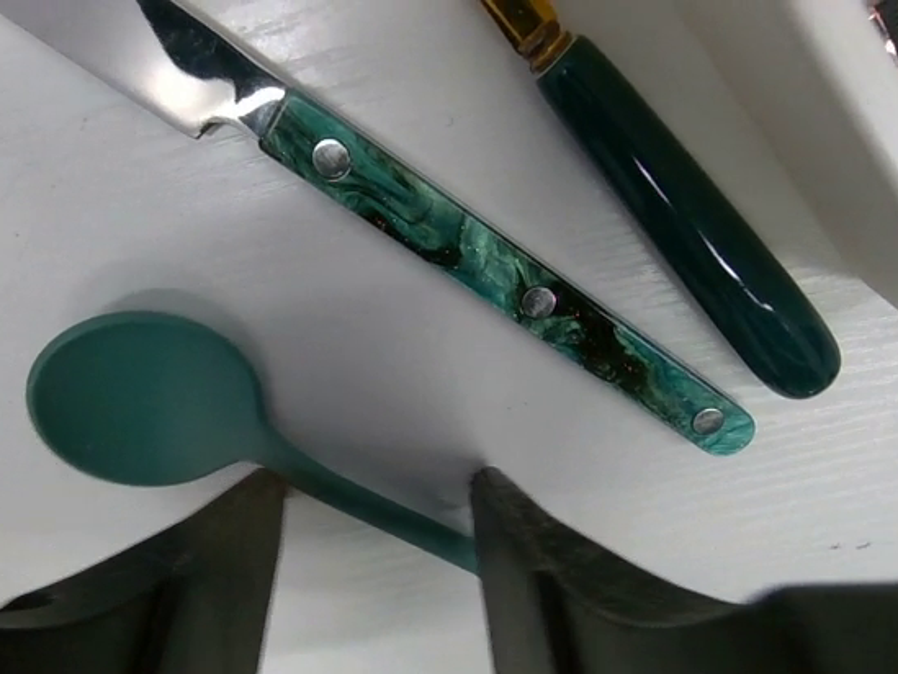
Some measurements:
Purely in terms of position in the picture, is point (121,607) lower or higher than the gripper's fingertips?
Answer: Lower.
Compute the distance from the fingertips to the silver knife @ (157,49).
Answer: 9.3 centimeters.
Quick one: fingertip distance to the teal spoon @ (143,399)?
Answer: 5.3 centimeters.
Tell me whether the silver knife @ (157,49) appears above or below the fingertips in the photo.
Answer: Above.
